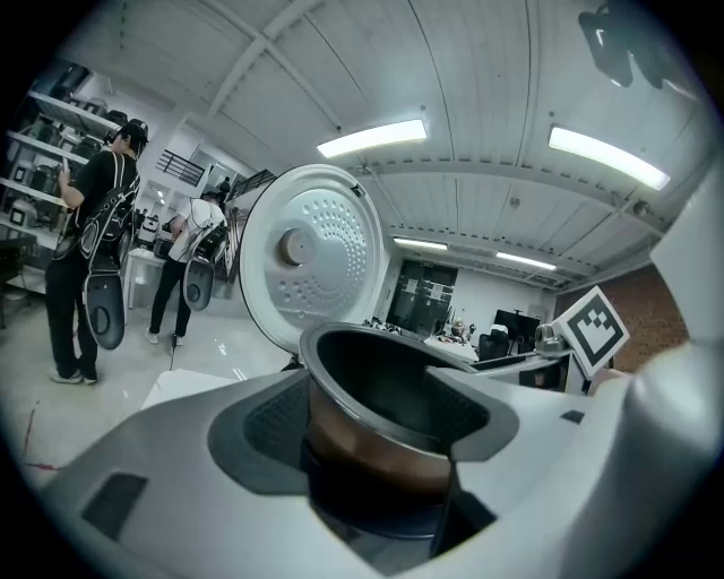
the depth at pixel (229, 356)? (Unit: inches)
About 60.0 inches
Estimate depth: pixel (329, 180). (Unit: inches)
About 7.8 inches
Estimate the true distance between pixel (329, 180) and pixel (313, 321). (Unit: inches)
About 7.6 inches
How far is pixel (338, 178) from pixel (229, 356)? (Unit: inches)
About 86.9 inches
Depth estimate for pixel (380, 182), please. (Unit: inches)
About 90.7 inches
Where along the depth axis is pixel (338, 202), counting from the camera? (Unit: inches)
About 9.0 inches
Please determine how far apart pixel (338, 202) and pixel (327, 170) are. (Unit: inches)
About 2.0 inches
